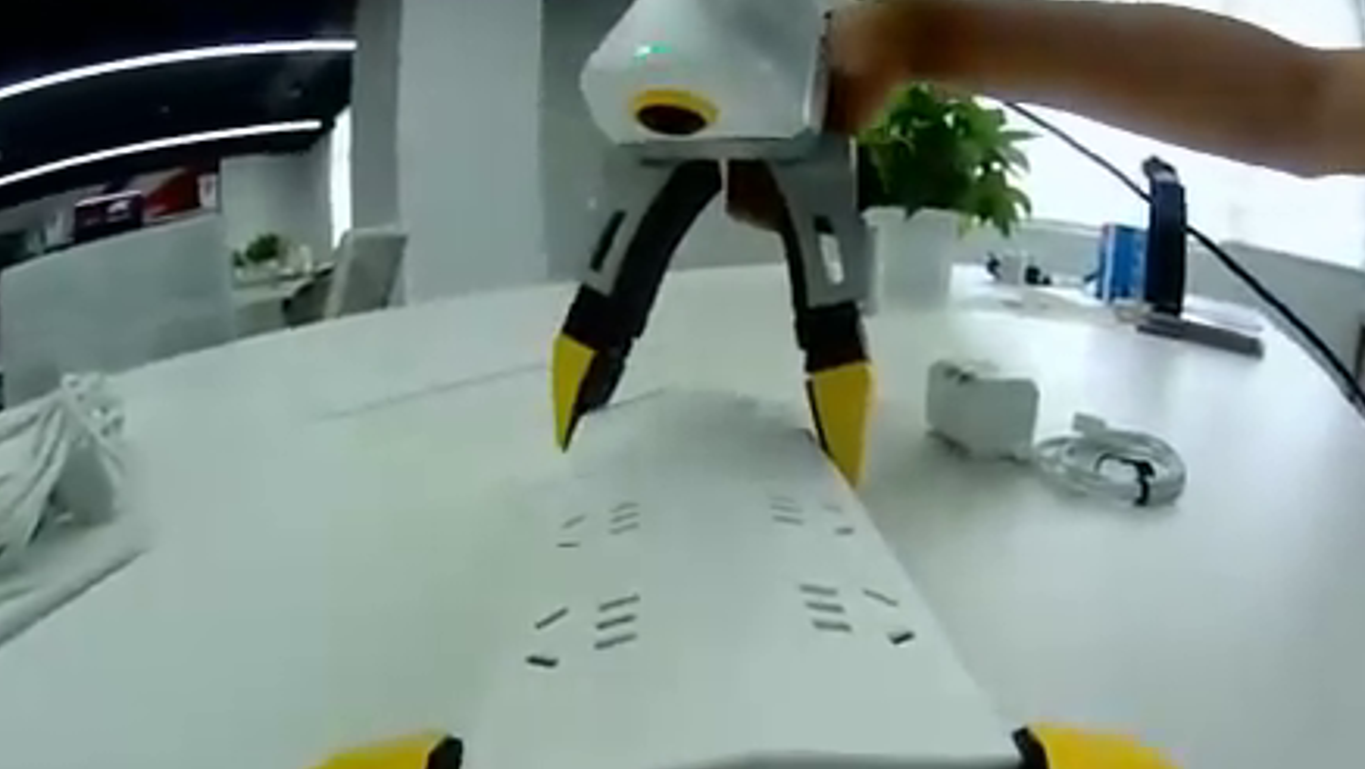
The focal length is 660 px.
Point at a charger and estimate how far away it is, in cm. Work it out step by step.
Location: (976, 407)
Endpoints: (974, 457), (987, 367)
Span in pixels = √((987 − 974)² + (457 − 367)²) = 91 px
True span ≈ 3.9 cm
Depth = focal length × true span ÷ span in pixels = 660 × 3.9 ÷ 91 = 28.3 cm
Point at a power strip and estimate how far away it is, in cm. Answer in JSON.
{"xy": [732, 648], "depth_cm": 10.6}
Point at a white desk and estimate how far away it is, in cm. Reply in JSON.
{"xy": [192, 686], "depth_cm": 12.7}
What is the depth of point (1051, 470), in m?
0.251
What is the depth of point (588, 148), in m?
3.406
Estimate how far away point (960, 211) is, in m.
0.867
